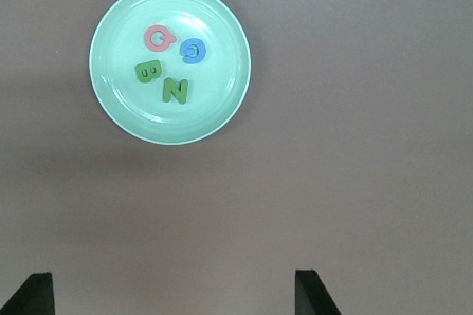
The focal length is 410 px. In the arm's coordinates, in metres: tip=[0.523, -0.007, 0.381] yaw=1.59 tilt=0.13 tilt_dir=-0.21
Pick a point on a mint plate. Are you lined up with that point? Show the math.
Mint plate: at (199, 123)
Going straight down, the gripper lands at: (198, 106)
Error right in the picture ≈ 0.002 m
Error up in the picture ≈ -0.021 m
Picture right, in the arm's axes = (cos(yaw), sin(yaw)) = (cos(1.59), sin(1.59)) = (-0.019, 1.000)
Picture up, in the arm's axes = (-sin(yaw), cos(yaw)) = (-1.000, -0.019)
Move = error right × picture right + error up × picture up = 0.002 × (-0.019, 1.000) + (-0.021) × (-1.000, -0.019) = (0.021, 0.002) m
Goal = tip + move = (0.523, -0.007) + (0.021, 0.002) = (0.544, -0.005) m
Length of the move = √(0.021² + 0.002²) = 0.021 m
Lined up (within 0.02 m)? 0.021 ≥ 0.02, so no
